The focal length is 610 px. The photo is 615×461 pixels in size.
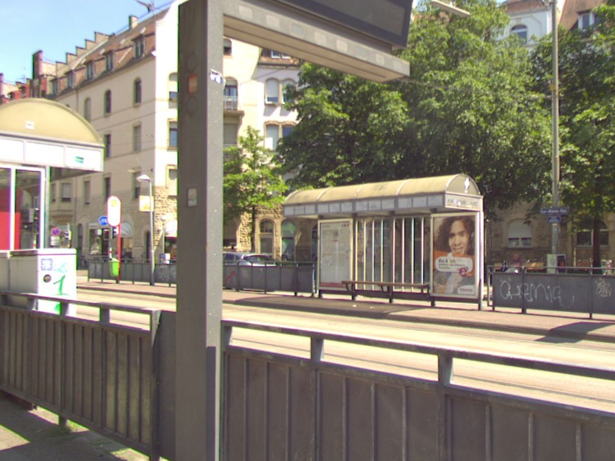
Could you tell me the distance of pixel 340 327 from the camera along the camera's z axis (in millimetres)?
11968

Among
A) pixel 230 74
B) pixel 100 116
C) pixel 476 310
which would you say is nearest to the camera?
pixel 230 74

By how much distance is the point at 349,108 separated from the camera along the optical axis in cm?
3102

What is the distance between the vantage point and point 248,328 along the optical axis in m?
12.0

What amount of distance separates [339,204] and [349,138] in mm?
17053

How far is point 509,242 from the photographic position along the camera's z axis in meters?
42.4

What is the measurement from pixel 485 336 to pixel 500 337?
262 millimetres

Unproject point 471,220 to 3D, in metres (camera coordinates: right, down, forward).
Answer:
(3.62, -0.22, 13.18)

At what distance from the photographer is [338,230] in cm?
1629

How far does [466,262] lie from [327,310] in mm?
3319

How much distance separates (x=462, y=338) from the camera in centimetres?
1031

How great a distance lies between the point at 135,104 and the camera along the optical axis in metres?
48.2

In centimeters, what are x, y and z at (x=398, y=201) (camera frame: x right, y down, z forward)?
(199, -62, 1311)

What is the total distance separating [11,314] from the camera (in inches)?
219

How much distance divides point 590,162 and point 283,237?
1028 inches

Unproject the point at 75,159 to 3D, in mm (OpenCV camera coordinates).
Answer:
(-2648, -790, 7384)

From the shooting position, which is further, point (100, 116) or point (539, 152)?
point (100, 116)

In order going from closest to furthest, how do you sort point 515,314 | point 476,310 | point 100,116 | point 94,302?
point 94,302, point 515,314, point 476,310, point 100,116

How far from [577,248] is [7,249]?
3922 centimetres

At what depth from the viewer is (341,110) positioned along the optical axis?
29231mm

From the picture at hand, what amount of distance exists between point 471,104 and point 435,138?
6.45ft

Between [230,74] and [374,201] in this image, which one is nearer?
[230,74]

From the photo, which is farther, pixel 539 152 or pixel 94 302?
pixel 539 152
